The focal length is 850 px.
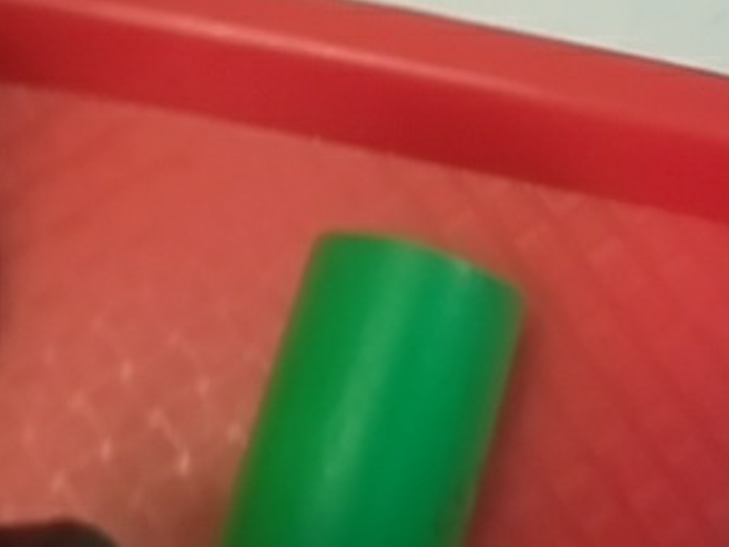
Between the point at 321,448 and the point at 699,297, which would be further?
the point at 699,297

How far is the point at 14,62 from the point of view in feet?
0.439

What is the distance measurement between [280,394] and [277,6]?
0.055 meters

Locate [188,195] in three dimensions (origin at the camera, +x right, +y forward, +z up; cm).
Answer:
(-2.7, 13.3, 1.2)

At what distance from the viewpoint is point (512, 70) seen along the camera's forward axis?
11.8 cm

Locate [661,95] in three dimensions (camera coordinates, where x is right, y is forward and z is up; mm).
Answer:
(42, 116, 25)

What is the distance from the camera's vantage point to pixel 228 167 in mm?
134

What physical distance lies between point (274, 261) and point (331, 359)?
3.5 centimetres

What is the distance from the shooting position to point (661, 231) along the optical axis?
0.128 metres

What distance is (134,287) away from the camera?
13.1 centimetres

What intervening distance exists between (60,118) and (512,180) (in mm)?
71

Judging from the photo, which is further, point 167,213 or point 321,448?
point 167,213

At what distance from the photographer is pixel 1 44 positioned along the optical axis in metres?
0.131

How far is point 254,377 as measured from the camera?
0.127 m

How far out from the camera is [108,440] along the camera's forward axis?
4.96 inches

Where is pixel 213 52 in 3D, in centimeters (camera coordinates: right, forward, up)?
(-2.2, 12.3, 3.2)

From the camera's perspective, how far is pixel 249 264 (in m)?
0.130

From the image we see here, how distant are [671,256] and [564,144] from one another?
0.082 feet

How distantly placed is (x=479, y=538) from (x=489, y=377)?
3.1 cm
